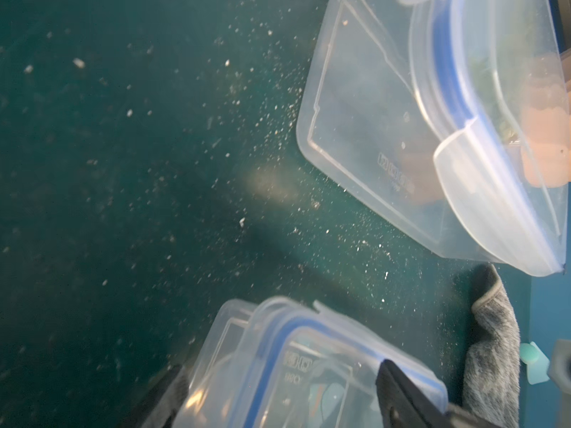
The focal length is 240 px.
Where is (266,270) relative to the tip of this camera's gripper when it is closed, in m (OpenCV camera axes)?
(-0.008, -0.029, 0.036)

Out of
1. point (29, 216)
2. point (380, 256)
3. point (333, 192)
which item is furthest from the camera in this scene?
point (380, 256)

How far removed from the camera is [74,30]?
0.088 meters

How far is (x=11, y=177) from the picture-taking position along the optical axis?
0.075 meters

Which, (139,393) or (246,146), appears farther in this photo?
(246,146)

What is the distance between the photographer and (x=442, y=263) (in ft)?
0.833

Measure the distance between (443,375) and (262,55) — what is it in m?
0.318

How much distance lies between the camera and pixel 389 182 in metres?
0.199

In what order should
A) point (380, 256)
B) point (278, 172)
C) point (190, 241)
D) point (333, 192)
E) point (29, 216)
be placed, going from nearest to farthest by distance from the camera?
1. point (29, 216)
2. point (190, 241)
3. point (278, 172)
4. point (333, 192)
5. point (380, 256)

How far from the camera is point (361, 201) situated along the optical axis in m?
0.178

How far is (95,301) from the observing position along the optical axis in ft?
0.277

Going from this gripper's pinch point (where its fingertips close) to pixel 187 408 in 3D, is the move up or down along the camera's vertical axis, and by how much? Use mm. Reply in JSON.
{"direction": "down", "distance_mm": 22}

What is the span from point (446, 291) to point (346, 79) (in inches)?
8.91

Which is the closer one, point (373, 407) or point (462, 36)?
point (462, 36)

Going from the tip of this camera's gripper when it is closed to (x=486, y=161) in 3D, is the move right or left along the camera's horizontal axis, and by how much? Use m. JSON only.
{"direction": "right", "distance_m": 0.082}

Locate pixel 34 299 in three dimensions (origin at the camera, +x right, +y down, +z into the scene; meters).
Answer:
(-0.083, 0.026, 0.075)

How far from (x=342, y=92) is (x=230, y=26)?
8.0cm

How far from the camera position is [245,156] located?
0.409ft

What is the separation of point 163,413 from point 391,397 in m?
0.073

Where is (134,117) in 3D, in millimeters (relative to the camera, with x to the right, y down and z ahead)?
(-60, -36, 97)

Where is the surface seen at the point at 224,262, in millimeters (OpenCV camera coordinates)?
(-30, 22, 114)

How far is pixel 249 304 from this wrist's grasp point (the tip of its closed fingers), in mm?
36

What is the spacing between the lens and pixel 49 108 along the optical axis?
0.270 feet

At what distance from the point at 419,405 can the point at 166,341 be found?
94mm

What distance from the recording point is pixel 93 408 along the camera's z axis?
8.1 cm

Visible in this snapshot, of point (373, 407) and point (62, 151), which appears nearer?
point (62, 151)

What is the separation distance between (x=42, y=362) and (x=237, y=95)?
12.6 cm
